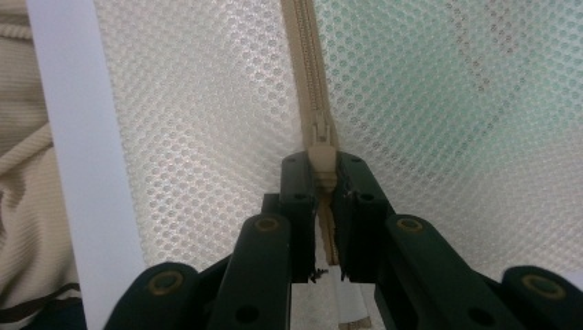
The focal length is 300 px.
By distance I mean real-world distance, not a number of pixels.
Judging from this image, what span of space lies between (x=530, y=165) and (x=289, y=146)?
0.109 meters

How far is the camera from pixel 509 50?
0.424 feet

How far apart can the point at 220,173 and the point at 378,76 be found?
0.264 ft

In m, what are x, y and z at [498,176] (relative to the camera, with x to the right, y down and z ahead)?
(0.093, 0.005, 0.133)

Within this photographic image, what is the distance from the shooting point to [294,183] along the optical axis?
0.082 meters

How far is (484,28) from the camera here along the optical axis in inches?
5.07

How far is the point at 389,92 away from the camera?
0.129m

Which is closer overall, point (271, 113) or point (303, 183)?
point (303, 183)

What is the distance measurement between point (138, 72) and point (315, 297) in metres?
0.118

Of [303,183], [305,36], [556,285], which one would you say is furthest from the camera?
[305,36]

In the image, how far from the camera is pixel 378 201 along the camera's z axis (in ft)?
0.236

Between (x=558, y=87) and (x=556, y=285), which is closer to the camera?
(x=556, y=285)

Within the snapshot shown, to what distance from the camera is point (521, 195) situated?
0.134m

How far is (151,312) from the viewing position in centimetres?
5.0

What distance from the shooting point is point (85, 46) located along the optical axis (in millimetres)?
132

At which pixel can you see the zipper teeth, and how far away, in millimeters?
(307,62), 125 millimeters

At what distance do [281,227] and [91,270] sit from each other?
0.113m

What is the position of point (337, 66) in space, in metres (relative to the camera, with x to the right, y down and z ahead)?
(0.020, -0.042, 0.127)
